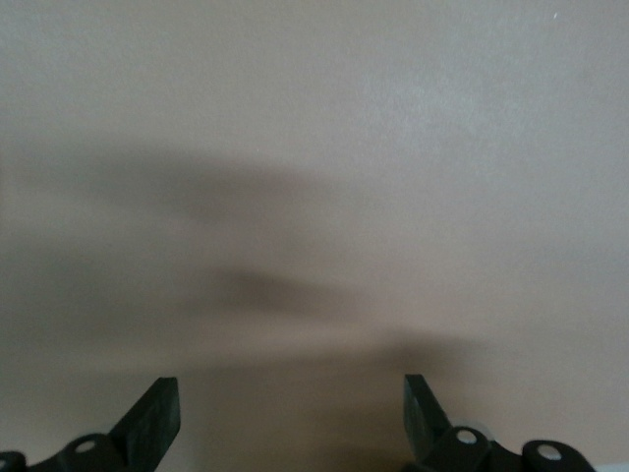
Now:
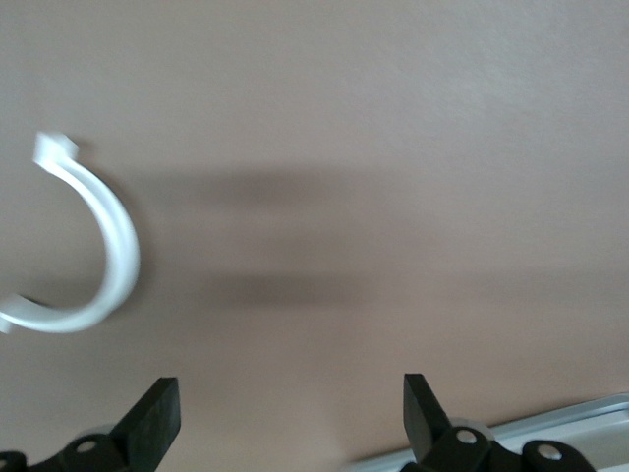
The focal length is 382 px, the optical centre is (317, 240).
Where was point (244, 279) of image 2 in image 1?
[114, 262]
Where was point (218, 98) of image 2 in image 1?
[119, 32]
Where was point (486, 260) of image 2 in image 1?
[399, 293]
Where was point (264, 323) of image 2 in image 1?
[131, 319]
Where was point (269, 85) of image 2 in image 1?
[186, 32]
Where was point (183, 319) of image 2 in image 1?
[27, 296]
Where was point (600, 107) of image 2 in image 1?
[546, 151]
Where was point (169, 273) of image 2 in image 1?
[18, 236]
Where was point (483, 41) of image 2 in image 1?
[439, 45]
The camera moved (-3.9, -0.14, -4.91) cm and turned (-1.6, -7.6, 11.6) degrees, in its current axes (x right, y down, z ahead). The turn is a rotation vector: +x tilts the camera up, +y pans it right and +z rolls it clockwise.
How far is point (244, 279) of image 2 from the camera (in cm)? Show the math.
Same point in image 1: (114, 262)
Lens distortion: small
Without the rotation = (114, 262) rotated by (1.6, 7.6, -11.6) degrees = (182, 283)
Shift in x = 182 - 244 = -62 px
Pixels from centre = 182 - 317 = -135 px
Depth = (focal length * move right - pixels from centre * move ahead) / shift = (382 * (-3.9) - (-135) * (-4.91)) / (-62) = (-1489.8 - 662.85) / (-62) = -2152.65 / (-62) = 34.7 cm
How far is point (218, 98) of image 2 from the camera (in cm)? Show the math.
Same point in image 1: (119, 32)
Lens distortion: small
Without the rotation = (119, 32) rotated by (1.6, 7.6, -11.6) degrees = (141, 69)
Shift in x = 141 - 218 = -77 px
Pixels from centre = 141 - 317 = -176 px
Depth = (focal length * move right - pixels from centre * move ahead) / shift = (382 * (-3.9) - (-176) * (-4.91)) / (-77) = (-1489.8 - 864.16) / (-77) = -2353.96 / (-77) = 30.6 cm
